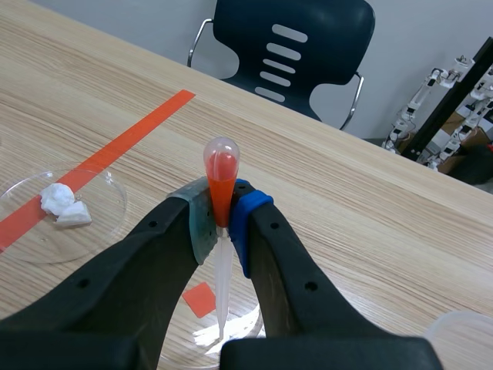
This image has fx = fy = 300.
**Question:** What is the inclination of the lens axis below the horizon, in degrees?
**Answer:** 44

